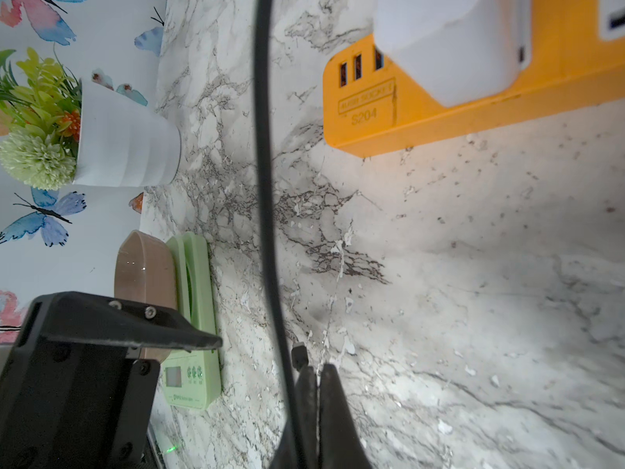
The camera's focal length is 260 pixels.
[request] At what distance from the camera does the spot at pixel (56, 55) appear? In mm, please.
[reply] 445 mm
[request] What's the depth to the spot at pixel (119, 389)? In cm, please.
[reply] 13.8 cm
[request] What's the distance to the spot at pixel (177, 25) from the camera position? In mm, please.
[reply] 433 mm
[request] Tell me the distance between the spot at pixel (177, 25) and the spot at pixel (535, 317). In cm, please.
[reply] 57.6 cm
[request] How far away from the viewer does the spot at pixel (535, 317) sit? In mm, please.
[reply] 110 mm
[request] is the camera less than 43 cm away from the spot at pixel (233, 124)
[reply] Yep
